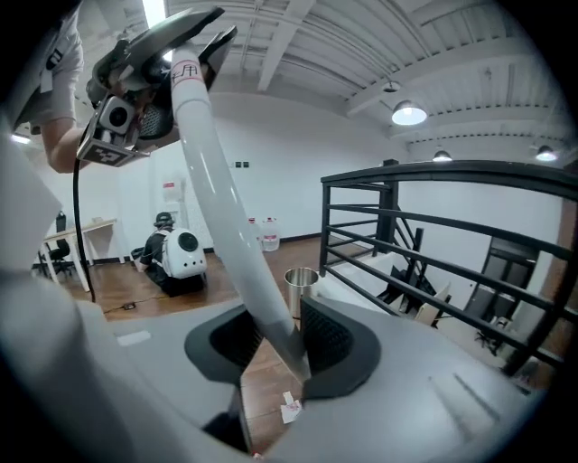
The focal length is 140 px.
<question>Is the camera more than 8 feet away from the spot at pixel (371, 222)?</question>
<answer>no</answer>
<question>Compare the depth of the spot at pixel (270, 146) and the spot at pixel (225, 231); which is closer to the camera? Use a full sentence.</question>
<answer>Comparing how far the spot at pixel (270, 146) and the spot at pixel (225, 231) are from the camera, the nearer is the spot at pixel (225, 231).</answer>
<question>the depth at the spot at pixel (362, 127)? Use a full sentence.</question>
<answer>In camera coordinates, the spot at pixel (362, 127) has a depth of 8.5 feet.</answer>
<question>Relative to the camera, is the spot at pixel (352, 202) farther off than the spot at pixel (200, 232)?</question>
<answer>yes</answer>
<question>If I'm looking through this camera, how far away is the spot at pixel (249, 104)? Use a full sentence.</question>
<answer>The depth at the spot at pixel (249, 104) is 5.7 feet.</answer>
<question>Tell me the distance between the spot at pixel (371, 222) and the spot at pixel (200, 232). Use a full sentence.</question>
<answer>The spot at pixel (200, 232) lies at a distance from the spot at pixel (371, 222) of about 7.7 feet.</answer>
